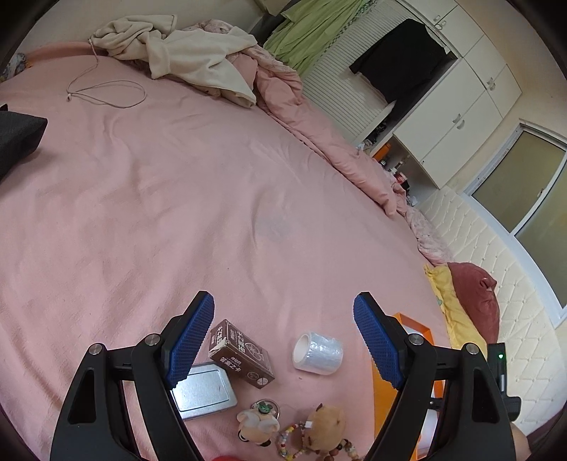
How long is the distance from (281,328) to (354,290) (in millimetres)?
200

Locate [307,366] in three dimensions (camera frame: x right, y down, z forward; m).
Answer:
(0.026, 0.130, 0.192)

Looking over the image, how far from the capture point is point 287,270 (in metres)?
0.305

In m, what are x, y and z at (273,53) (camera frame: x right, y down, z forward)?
(-0.055, -1.113, 0.963)

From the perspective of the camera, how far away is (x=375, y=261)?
53.0 centimetres

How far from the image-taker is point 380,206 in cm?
103.8

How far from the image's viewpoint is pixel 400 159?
5.001 feet

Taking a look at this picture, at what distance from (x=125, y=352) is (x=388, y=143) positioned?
70.42 inches

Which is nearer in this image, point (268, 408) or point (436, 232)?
point (268, 408)

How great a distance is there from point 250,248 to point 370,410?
288 millimetres

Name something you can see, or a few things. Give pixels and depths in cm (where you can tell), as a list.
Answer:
- crumpled cream garment (183,53)
- brown box (245,355): 15.0 cm
- thin cord (106,92)

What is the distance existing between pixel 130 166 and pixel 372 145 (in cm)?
165.7

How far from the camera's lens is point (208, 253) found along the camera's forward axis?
23.5 centimetres

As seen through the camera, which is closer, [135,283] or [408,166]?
[135,283]

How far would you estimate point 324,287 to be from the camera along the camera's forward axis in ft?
1.086

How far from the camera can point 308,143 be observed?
0.913 meters

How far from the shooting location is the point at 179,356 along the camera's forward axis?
0.064 meters

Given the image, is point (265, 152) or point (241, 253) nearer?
point (241, 253)
